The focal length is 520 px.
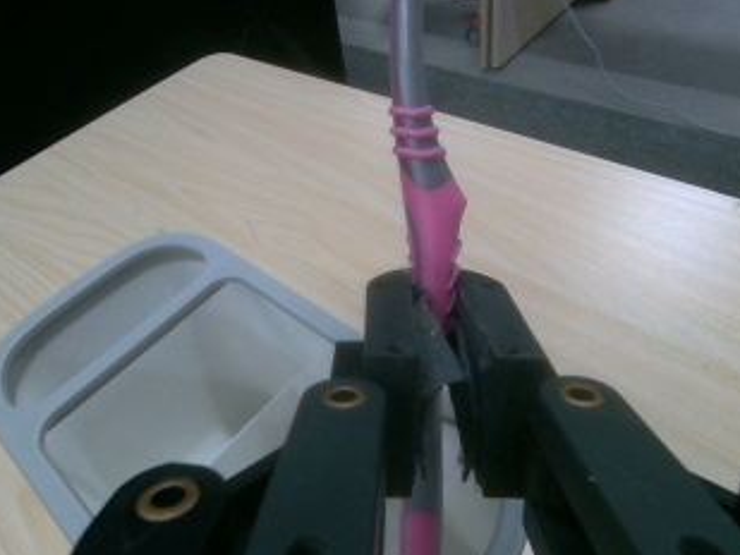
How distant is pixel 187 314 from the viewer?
16.0 cm

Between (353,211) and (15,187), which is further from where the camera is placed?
(15,187)

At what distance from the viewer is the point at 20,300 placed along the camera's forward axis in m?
0.334

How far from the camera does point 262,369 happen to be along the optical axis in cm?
21.2

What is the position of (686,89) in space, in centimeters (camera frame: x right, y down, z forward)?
(88.0, -52.3, 141.7)

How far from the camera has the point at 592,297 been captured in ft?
0.890

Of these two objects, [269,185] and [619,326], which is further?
[269,185]

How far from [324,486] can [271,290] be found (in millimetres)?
104

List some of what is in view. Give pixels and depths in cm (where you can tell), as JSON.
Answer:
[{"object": "pink toothbrush", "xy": [420, 171], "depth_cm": 9.1}, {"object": "white holder", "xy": [75, 376]}]

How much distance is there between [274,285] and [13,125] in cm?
73.7

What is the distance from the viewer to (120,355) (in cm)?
14.7

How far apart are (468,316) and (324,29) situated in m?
1.465

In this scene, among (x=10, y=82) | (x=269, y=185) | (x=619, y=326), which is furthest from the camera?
(x=10, y=82)

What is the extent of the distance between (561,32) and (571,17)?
0.093 meters

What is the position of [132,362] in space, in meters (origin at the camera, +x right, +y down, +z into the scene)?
(-0.069, 0.025, 0.153)

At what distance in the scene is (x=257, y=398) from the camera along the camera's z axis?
0.225m

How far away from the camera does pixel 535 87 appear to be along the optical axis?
5.014ft

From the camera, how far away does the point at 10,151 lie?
0.708 metres
